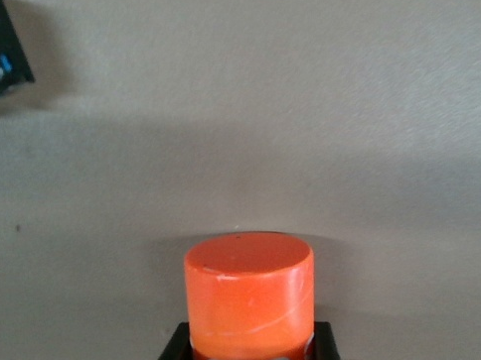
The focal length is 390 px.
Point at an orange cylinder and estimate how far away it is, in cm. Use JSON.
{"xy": [248, 280], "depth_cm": 12.0}
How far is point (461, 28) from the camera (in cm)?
14.8
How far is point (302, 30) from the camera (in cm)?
14.5
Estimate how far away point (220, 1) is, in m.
0.142
